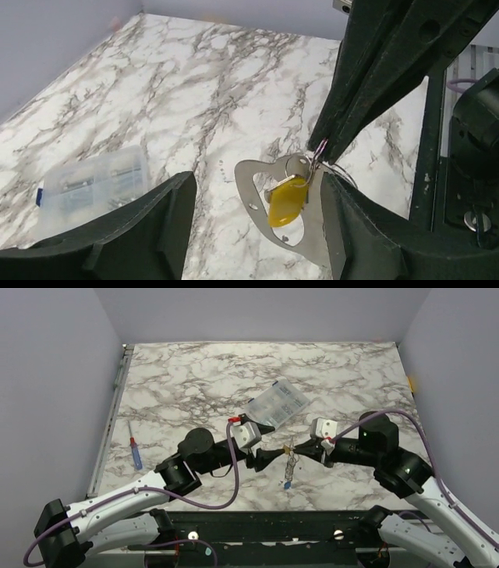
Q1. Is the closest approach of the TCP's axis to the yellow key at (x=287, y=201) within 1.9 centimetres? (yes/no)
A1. No

